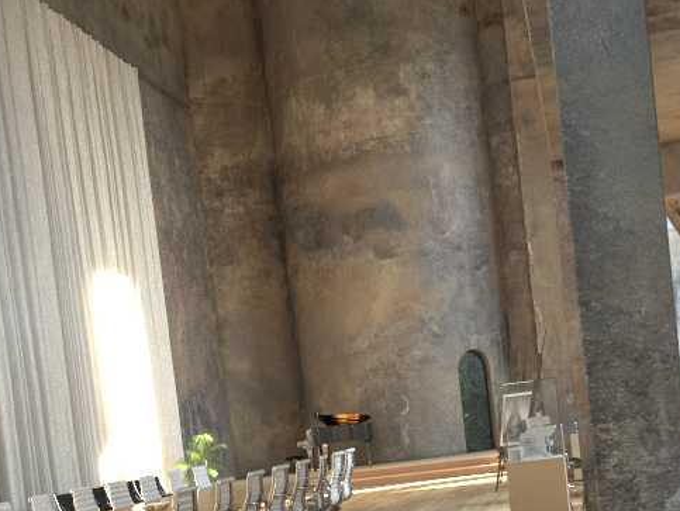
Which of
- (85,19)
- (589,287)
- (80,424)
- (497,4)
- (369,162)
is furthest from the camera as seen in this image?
(497,4)

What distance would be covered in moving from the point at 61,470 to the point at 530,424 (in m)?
9.37

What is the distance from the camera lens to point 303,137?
2895 centimetres

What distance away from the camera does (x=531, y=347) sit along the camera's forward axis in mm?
28933

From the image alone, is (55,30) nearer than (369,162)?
Yes

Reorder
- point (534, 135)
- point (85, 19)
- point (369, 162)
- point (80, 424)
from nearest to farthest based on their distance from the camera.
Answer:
point (80, 424) < point (534, 135) < point (85, 19) < point (369, 162)

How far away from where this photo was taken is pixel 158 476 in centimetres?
2062

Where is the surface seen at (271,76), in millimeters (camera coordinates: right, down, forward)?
(-1611, -4012, 30066)

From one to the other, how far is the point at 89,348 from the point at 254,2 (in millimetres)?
12934

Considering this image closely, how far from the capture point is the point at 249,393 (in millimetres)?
28658

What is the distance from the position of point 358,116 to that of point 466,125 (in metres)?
2.50

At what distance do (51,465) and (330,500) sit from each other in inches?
250

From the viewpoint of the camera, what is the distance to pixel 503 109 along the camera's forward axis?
2966 cm

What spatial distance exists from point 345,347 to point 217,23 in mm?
8017

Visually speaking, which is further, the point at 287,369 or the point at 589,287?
the point at 287,369

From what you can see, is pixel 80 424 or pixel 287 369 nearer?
pixel 80 424

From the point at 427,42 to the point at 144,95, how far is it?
649cm

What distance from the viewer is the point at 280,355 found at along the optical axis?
96.3 ft

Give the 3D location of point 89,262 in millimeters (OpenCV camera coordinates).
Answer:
(-4226, 120, 21191)

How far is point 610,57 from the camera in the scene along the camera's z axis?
622 cm

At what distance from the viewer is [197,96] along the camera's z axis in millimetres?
29426

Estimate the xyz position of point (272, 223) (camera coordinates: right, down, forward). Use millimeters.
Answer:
(-1600, -724, 29980)

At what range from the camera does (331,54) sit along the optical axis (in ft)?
93.8
